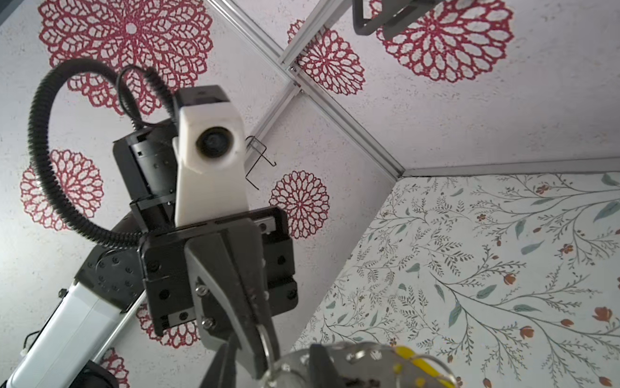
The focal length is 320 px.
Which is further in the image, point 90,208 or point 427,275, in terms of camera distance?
point 90,208

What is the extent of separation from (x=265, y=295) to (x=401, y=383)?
76 millimetres

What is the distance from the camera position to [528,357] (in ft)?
1.331

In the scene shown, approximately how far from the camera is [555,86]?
1.526 feet

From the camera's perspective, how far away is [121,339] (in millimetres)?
705

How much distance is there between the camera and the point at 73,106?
65.1 cm

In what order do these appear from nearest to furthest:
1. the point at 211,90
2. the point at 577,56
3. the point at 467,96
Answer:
1. the point at 211,90
2. the point at 577,56
3. the point at 467,96

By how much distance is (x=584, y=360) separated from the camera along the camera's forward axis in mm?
367

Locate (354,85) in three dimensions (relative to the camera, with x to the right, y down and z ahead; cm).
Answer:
(9.6, -23.4, 73.6)

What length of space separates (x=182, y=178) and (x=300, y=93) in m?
0.703

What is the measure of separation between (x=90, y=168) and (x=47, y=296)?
28.1 centimetres

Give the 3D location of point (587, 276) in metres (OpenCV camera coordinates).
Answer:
(0.315, 0.088, 0.412)

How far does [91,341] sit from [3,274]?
55.6 cm

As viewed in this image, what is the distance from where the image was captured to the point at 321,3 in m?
0.534

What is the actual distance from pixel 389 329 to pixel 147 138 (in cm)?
51.3

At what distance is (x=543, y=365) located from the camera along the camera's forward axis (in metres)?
0.390

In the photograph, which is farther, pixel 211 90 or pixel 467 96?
pixel 467 96

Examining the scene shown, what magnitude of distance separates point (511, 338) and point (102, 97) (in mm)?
850

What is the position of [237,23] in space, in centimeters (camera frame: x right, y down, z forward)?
(-18.4, -39.7, 75.8)

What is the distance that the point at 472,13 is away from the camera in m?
0.445

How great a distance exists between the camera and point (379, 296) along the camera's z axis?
65.8 cm

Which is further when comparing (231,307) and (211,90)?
(211,90)

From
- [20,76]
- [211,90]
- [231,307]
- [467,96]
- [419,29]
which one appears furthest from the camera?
[20,76]
